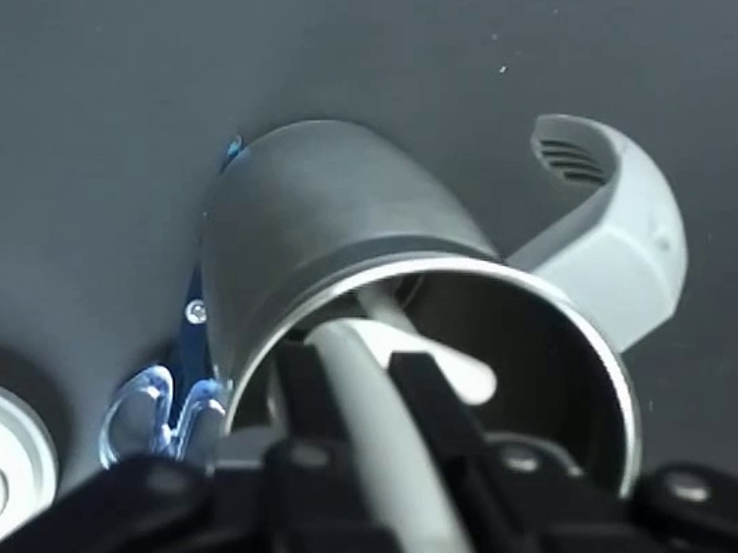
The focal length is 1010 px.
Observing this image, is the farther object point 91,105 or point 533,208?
point 533,208

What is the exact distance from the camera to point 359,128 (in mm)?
410

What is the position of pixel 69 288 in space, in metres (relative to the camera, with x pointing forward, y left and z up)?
(0.429, 0.131, -0.005)

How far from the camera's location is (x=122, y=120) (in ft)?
1.352

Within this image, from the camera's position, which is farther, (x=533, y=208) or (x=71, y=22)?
(x=533, y=208)

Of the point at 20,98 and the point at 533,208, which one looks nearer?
the point at 20,98

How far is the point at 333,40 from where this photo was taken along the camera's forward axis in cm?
41.2

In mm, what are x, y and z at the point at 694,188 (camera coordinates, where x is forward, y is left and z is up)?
(444, -128, 35)

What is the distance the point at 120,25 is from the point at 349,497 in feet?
1.066

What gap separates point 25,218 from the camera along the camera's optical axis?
0.419m

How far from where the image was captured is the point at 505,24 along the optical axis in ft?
1.371

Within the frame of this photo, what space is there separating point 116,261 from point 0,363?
73 mm

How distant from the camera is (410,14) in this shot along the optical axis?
0.413 meters

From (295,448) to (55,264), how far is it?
0.323 metres

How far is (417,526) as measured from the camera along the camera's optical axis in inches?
4.93

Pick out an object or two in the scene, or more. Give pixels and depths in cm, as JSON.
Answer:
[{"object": "bottle brush", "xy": [399, 466], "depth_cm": 13.5}]

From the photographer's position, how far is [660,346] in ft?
1.513

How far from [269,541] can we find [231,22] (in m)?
0.322
